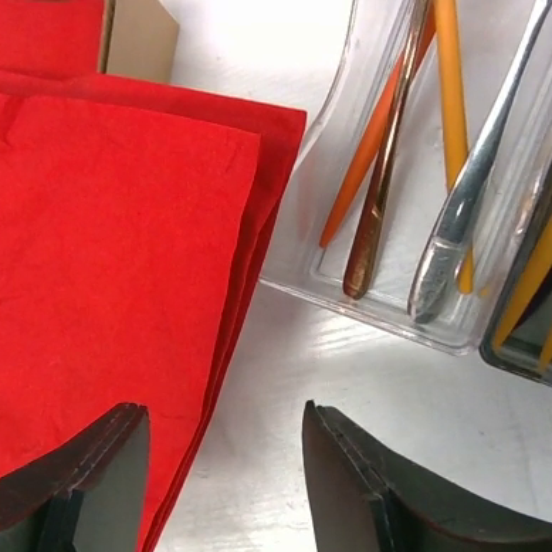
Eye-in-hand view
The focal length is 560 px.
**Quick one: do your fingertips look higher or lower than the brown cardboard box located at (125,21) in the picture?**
lower

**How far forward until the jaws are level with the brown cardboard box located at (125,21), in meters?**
0.166 meters

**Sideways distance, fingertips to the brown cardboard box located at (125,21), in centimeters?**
3.8 centimeters to the left

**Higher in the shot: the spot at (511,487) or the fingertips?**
the fingertips

